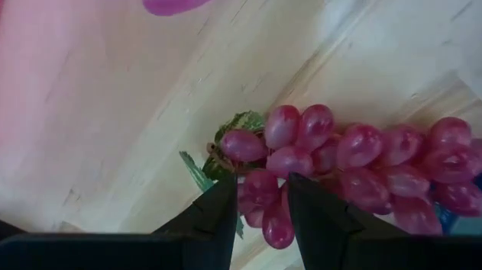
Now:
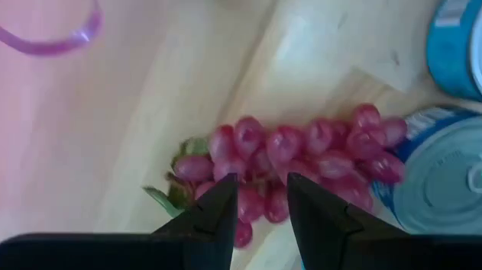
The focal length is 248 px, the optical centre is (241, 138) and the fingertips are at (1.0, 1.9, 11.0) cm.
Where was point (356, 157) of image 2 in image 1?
[434, 179]
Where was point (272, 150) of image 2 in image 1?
[344, 151]
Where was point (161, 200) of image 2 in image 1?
[196, 170]
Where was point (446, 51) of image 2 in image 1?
out of view
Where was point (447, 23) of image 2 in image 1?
out of view
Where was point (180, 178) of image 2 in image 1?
[225, 153]
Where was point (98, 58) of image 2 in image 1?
out of view
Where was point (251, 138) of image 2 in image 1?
[321, 131]
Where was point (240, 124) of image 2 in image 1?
[310, 112]
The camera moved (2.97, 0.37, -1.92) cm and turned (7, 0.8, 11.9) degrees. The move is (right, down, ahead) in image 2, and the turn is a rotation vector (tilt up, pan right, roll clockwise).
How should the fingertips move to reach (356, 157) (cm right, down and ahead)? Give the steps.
Match in image 1: (434, 179)
Lens distortion: small
Corrected for the turn = (434, 179) rotated by (-7, -0.8, -11.9) degrees = (439, 169)
Disparity in x = 439 - 356 = 83 px
Pixels from centre = 439 - 241 = 198 px
Depth = (focal length * move right - pixels from centre * move ahead) / disparity = (248 * 2.97 - 198 * (-1.92)) / 83 = (736.56 - (-380.16)) / 83 = 1116.72 / 83 = 13.5 cm
Right of the camera = (x - centre x) * depth / focal length = (356 - 241) * 13.5 / 248 = 6.3 cm
Down from the camera = (y - centre y) * depth / focal length = (157 - 138) * 13.5 / 248 = 1.0 cm
From the fingertips = (right, down, depth) - fingertips = (6.3, 1.0, 13.5) - (1.0, 1.9, 11.0) = (5.3, -0.9, 2.5) cm
Between the fingers? no
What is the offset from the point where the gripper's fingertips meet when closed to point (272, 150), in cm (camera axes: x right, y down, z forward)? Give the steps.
Match in image 1: (344, 151)
Lens distortion: small
Corrected for the turn = (344, 151) rotated by (-7, -0.8, -11.9) degrees = (344, 160)
Disparity in x = 344 - 272 = 72 px
Pixels from centre = 344 - 241 = 103 px
Depth = (focal length * move right - pixels from centre * move ahead) / disparity = (248 * 2.97 - 103 * (-1.92)) / 72 = (736.56 - (-197.76)) / 72 = 934.32 / 72 = 13.0 cm
Right of the camera = (x - centre x) * depth / focal length = (272 - 241) * 13.0 / 248 = 1.6 cm
Down from the camera = (y - centre y) * depth / focal length = (150 - 138) * 13.0 / 248 = 0.6 cm
From the fingertips = (right, down, depth) - fingertips = (1.6, 0.6, 13.0) - (1.0, 1.9, 11.0) = (0.6, -1.3, 2.0) cm
Between the fingers? no
